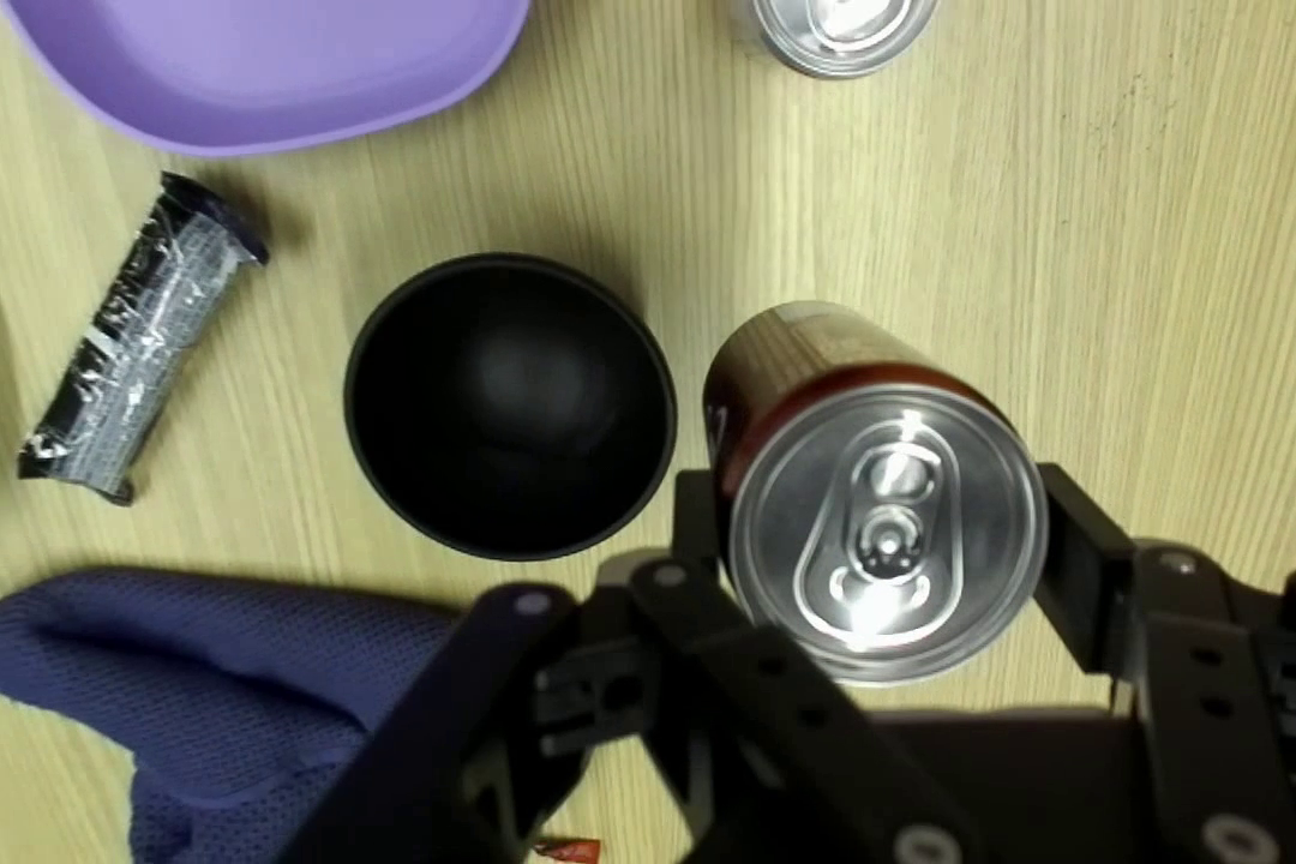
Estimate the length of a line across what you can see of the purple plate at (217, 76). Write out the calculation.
Physical span ≈ 14.6 cm
Opposite edges: (55, 78), (486, 78)
Span in pixels = 486 - 55 = 431 px
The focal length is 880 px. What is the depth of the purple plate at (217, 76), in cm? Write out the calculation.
Distance = focal length · physical span / span in pixels = 880 · 14.6 / 431 = 29.8 cm
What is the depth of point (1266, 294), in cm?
38.9
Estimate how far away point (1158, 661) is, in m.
0.093
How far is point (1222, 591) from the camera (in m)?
0.120
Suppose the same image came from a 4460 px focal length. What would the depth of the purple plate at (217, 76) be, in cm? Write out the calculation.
Distance = focal length · physical span / span in pixels = 4460 · 14.6 / 431 = 151.1 cm
